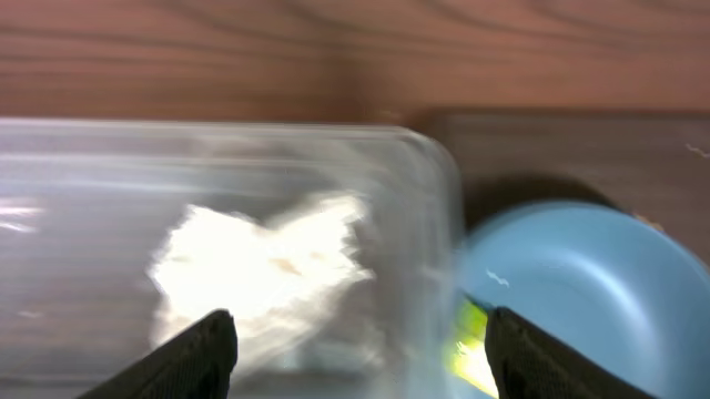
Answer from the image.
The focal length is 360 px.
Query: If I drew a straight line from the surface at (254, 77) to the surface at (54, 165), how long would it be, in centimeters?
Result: 14.0cm
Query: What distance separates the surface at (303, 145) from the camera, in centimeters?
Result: 25.0cm
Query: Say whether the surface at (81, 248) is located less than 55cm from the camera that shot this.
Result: Yep
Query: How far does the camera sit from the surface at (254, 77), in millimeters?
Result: 256mm
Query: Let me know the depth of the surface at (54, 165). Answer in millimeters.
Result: 227mm
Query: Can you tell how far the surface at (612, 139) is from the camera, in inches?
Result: 10.8in
